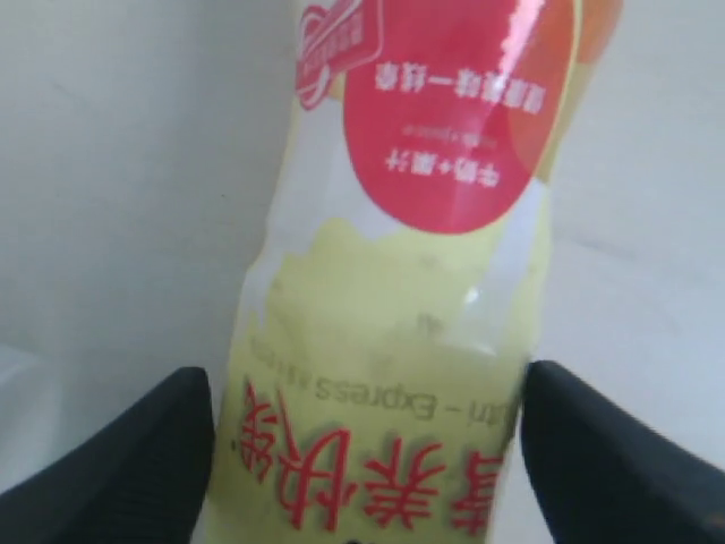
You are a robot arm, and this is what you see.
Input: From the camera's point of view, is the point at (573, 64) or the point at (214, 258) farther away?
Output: The point at (214, 258).
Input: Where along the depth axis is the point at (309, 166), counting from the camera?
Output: Roughly 9.4 cm.
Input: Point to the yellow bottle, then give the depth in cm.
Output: (408, 316), 8.7 cm
